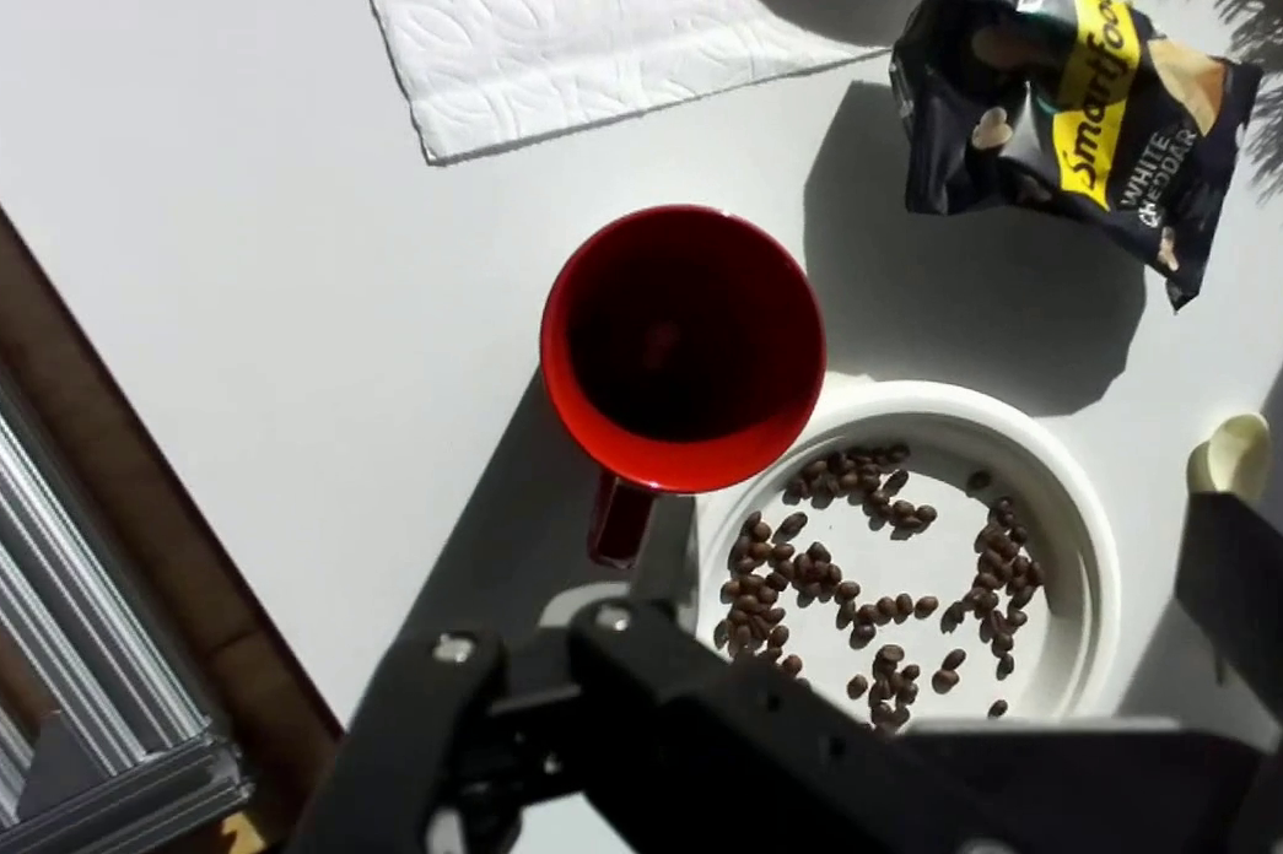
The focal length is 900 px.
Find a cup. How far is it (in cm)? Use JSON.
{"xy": [683, 342], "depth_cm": 36.5}
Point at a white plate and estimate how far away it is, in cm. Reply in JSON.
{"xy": [966, 432], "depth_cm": 42.0}
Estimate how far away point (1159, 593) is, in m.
0.473
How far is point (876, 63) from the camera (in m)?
0.393
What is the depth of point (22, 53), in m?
0.317
